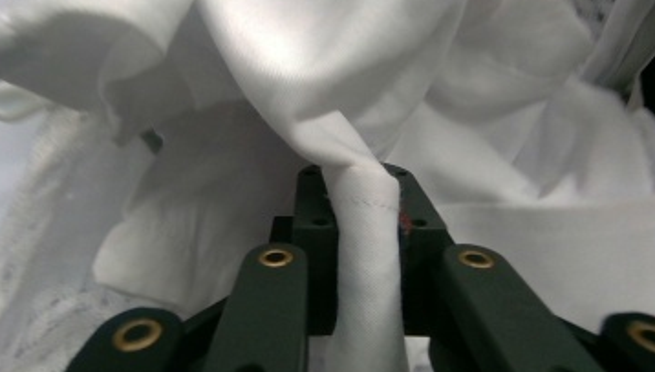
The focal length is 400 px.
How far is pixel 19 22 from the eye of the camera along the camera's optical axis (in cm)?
7.8

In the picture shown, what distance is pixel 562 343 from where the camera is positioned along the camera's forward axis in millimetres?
53

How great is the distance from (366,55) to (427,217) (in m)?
0.037

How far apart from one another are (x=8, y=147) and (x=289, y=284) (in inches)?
6.28

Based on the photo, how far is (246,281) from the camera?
0.065 m

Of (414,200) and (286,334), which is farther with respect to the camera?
(414,200)

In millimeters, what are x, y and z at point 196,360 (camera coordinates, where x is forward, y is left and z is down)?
(61, 20, 27)

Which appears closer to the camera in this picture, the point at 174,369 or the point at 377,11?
the point at 174,369

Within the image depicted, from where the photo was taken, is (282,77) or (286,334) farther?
(282,77)

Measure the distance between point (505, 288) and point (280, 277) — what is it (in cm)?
3.6

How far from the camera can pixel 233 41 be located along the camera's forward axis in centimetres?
8.5

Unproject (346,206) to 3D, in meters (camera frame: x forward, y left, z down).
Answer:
(0.079, -0.004, 0.004)

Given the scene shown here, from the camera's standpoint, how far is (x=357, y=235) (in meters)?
0.076

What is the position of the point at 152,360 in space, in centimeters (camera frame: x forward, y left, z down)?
(5.1, 2.3, 2.3)

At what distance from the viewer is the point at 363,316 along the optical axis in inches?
2.80

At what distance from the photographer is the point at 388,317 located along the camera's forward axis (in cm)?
7.1

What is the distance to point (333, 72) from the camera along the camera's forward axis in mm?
84

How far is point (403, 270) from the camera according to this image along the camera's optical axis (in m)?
0.078

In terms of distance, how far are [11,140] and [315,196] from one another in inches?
5.84

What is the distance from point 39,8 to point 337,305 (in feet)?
0.278

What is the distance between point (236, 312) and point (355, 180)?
35 millimetres
